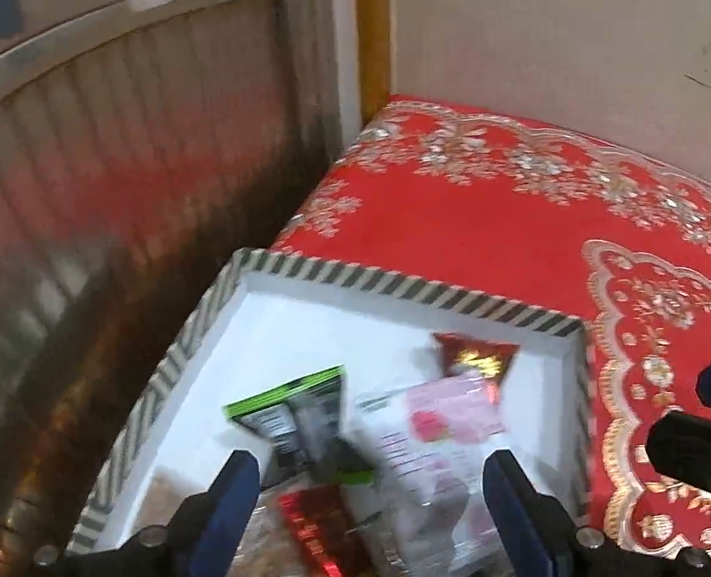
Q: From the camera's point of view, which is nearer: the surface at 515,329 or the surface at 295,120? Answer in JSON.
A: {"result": "surface at 515,329"}
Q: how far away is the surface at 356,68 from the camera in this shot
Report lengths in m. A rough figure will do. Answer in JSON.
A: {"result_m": 0.47}
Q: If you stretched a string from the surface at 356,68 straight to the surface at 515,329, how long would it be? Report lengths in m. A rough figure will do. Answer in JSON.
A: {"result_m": 0.41}
